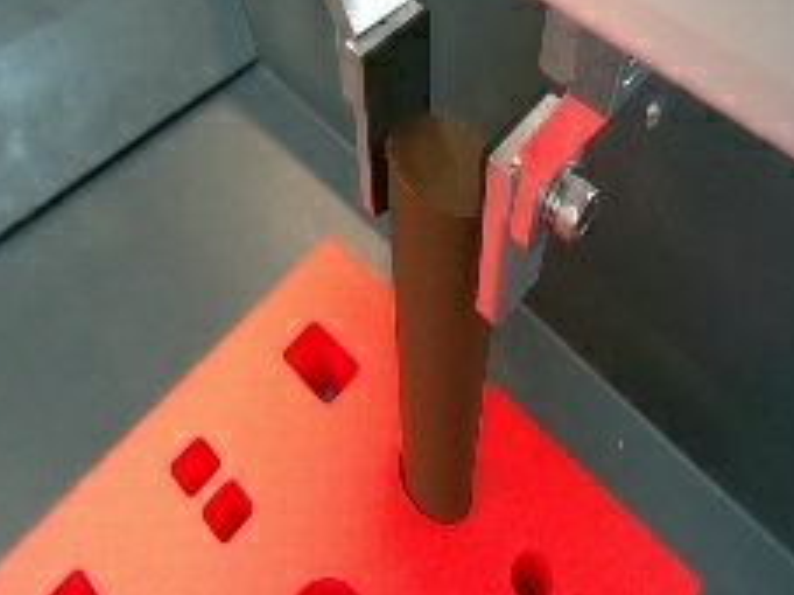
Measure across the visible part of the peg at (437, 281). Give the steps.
Actual size: about 13.5 cm
Edge pixels: (434, 116), (442, 519)
Apparent size = sqrt((442 - 434)^2 + (519 - 116)^2) = 403 px
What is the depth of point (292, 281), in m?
0.302
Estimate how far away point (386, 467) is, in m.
0.254
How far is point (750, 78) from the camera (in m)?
0.063
